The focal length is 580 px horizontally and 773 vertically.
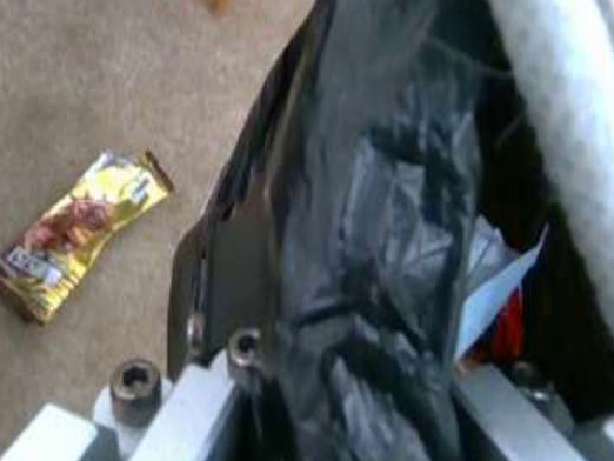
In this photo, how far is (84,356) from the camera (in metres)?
0.556

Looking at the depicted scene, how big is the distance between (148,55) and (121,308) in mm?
260

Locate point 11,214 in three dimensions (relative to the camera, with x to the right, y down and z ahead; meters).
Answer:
(-0.304, -0.012, 0.556)

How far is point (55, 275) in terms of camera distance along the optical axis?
54.4 cm

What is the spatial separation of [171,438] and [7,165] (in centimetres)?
58.0

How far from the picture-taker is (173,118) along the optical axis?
70.6cm

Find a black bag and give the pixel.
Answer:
[378, 200]

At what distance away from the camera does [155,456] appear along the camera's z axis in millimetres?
74

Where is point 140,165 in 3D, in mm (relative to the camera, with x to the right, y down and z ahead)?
(-187, -55, 625)

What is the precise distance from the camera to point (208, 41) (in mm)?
778

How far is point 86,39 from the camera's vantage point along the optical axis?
67.0cm

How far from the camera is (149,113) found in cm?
68.9

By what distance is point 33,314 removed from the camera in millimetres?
523

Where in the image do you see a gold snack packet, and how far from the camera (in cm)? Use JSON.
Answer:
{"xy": [78, 233], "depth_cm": 57.3}

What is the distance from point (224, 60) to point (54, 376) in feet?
1.304
